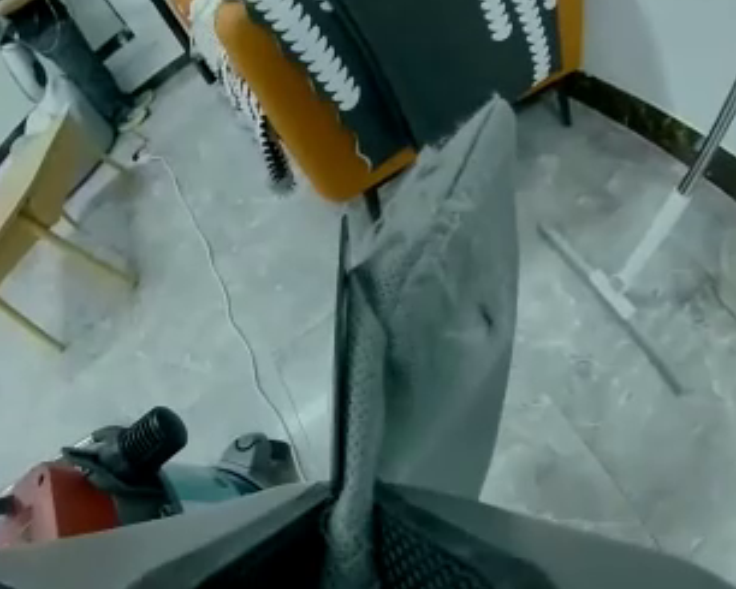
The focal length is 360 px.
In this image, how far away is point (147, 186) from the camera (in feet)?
4.677

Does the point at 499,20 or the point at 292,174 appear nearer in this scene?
the point at 499,20

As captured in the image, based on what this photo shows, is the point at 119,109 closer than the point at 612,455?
No

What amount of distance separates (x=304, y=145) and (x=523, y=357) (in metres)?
0.520

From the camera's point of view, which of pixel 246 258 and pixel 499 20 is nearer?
pixel 499 20

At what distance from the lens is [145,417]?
30.7cm

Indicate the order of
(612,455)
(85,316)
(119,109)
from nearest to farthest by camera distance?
(612,455) < (85,316) < (119,109)

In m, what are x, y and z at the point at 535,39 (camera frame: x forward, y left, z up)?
(0.545, -0.295, 0.447)

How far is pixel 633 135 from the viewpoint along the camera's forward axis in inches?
29.69

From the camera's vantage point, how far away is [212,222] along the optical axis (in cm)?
109.6

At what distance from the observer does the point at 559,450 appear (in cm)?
51.0

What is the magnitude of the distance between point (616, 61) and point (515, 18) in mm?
361

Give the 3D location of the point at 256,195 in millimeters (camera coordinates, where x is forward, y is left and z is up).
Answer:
(1081, 343, 308)

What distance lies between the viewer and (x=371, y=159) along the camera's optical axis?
61.7 centimetres

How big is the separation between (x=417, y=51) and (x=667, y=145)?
0.655 m

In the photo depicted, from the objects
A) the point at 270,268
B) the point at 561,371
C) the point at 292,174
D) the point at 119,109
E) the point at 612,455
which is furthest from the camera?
the point at 119,109

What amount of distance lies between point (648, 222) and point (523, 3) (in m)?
0.475

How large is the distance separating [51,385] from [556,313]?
5.030 ft

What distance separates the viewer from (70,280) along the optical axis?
1.303 metres

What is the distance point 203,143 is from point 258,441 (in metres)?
1.344

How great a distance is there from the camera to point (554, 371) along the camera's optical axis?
0.573 m

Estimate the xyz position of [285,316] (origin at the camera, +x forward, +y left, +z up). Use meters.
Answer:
(0.809, 0.188, -0.049)

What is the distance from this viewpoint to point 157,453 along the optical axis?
296 millimetres
